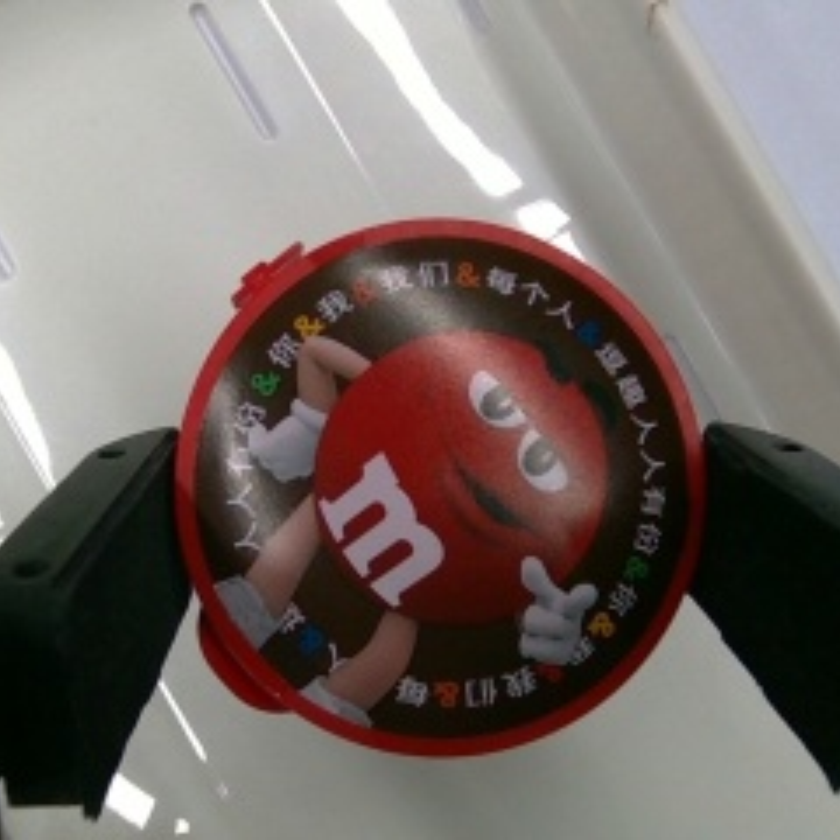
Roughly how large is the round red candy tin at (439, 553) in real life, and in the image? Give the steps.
Real span ≈ 5.7 cm
Edges: (439, 222), (439, 754)
Span in pixels = 754 - 222 = 532 px
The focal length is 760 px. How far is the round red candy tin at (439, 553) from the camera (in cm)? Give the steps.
Depth = focal length × real span / span in pixels = 760 × 5.7 / 532 = 8.1 cm
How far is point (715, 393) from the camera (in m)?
0.175
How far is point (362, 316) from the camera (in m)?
0.083
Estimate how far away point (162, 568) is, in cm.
8.3
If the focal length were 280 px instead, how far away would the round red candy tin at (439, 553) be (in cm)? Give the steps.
Depth = focal length × real span / span in pixels = 280 × 5.7 / 532 = 3.0 cm
